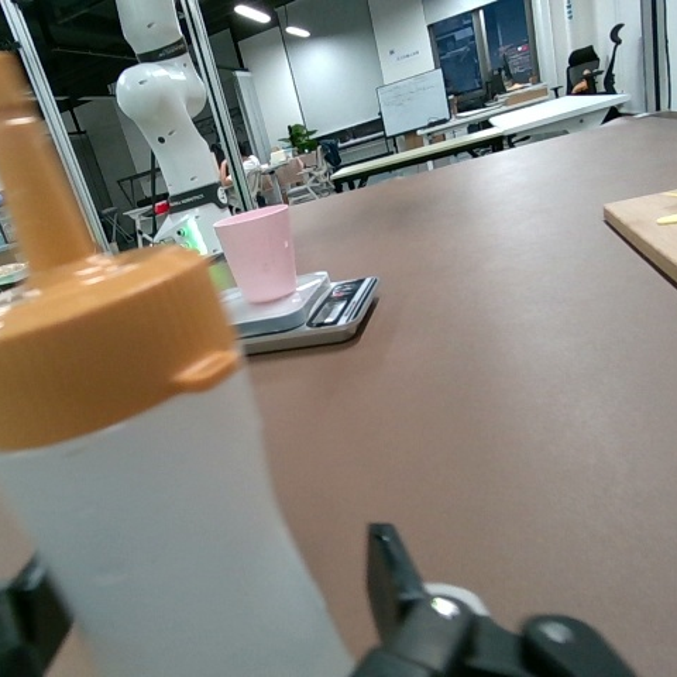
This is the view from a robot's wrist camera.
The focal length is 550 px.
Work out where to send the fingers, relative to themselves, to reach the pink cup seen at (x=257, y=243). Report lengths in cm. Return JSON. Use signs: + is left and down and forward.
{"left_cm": -0.4, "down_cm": -11.0, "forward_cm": 36.6}
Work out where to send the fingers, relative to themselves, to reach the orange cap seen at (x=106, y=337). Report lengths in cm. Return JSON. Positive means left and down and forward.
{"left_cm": 1.5, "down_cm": -6.9, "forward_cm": -7.1}
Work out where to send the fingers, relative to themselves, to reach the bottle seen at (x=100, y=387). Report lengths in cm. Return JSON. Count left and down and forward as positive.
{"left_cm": 1.6, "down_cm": -6.1, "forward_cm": -7.1}
